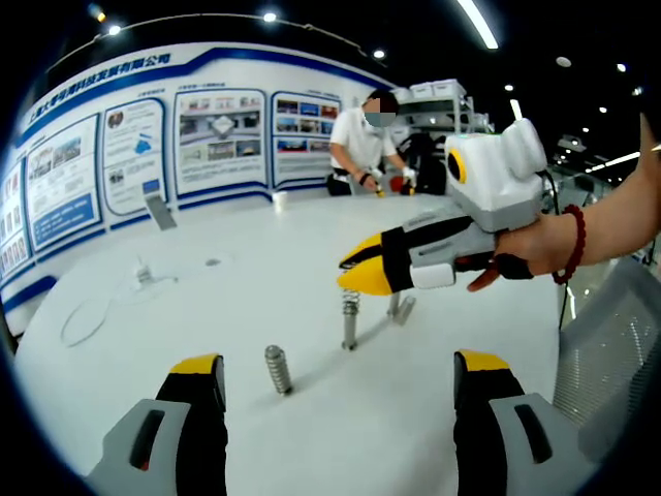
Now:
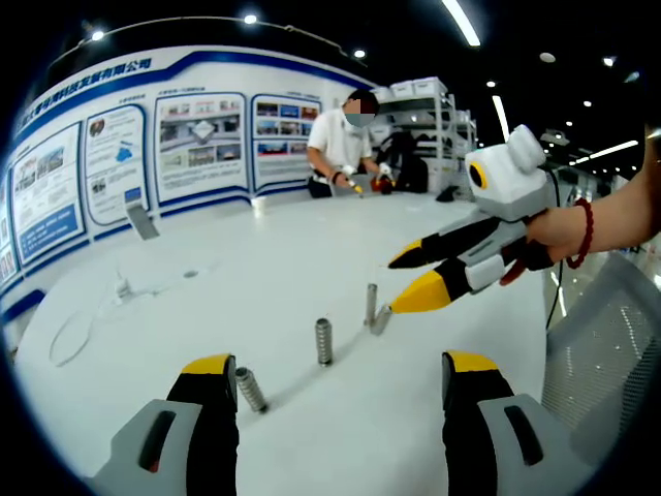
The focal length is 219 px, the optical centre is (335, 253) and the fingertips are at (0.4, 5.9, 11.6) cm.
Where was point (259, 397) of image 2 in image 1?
[286, 378]
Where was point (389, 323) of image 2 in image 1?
[411, 315]
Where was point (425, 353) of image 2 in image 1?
[442, 350]
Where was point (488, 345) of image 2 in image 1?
[500, 345]
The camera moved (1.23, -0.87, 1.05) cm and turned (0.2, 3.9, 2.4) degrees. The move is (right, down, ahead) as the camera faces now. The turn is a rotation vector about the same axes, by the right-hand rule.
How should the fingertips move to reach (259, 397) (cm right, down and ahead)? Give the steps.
In image 1: (286, 378)
Lens distortion: too large to triangulate
Depth: about 14.8 cm
Right of the camera: about -6.4 cm
Down from the camera: about 12.2 cm
Offset = (right, down, depth) - fingertips = (-6.4, 12.2, 14.8) - (0.4, 5.9, 11.6) = (-6.8, 6.3, 3.2) cm
Between the fingers? no
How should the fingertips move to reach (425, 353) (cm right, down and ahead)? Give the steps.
In image 1: (442, 350)
Lens distortion: too large to triangulate
Depth: about 21.4 cm
Right of the camera: about 10.1 cm
Down from the camera: about 11.4 cm
Offset = (right, down, depth) - fingertips = (10.1, 11.4, 21.4) - (0.4, 5.9, 11.6) = (9.7, 5.5, 9.8) cm
Between the fingers? no
